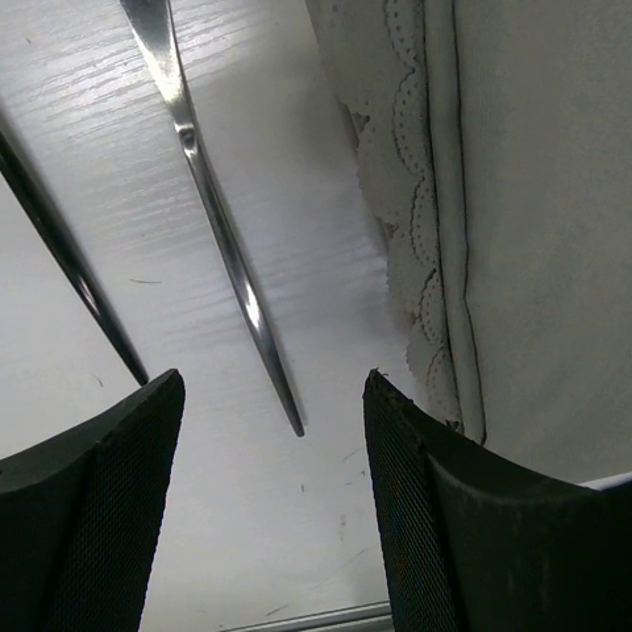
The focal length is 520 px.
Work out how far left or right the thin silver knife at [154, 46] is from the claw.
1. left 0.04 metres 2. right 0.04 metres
1.
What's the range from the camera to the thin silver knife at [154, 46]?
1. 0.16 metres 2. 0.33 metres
1.
